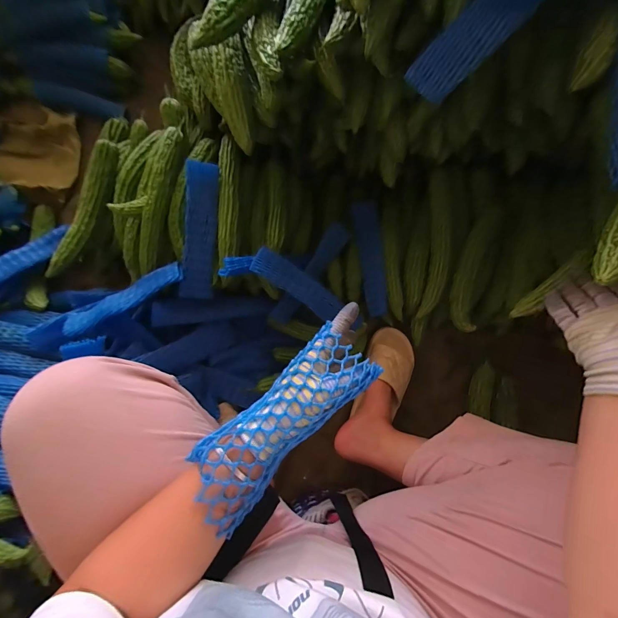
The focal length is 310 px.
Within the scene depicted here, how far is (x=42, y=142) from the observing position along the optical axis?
74.9cm

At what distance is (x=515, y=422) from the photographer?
2.047 feet

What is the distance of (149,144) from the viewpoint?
62.0 cm

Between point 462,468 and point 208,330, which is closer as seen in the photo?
point 462,468

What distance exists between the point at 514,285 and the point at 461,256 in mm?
110

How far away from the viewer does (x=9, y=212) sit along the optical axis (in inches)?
27.68

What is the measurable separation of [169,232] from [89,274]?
307 mm

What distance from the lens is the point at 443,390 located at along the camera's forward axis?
2.173ft

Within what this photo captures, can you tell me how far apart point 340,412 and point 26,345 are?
24.80 inches

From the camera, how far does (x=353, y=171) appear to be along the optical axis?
0.73 m

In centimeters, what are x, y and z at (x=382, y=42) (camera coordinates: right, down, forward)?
(9.1, -33.0, 38.5)

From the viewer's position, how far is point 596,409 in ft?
0.95

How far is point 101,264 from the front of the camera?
28.14 inches

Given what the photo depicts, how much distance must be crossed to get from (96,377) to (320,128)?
52.6 cm

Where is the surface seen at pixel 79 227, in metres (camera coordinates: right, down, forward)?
(-0.449, -0.159, 0.608)

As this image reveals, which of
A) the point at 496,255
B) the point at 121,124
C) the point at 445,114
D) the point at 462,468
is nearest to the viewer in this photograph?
the point at 462,468

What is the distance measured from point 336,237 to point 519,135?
34.9 centimetres

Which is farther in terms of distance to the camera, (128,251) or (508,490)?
(128,251)

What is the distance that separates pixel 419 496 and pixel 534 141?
1.890ft

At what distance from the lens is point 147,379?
348 mm

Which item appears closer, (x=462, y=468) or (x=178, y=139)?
(x=462, y=468)

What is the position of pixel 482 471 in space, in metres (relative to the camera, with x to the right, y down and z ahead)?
(0.231, 0.216, 0.413)

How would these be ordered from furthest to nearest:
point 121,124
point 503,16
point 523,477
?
point 121,124
point 523,477
point 503,16
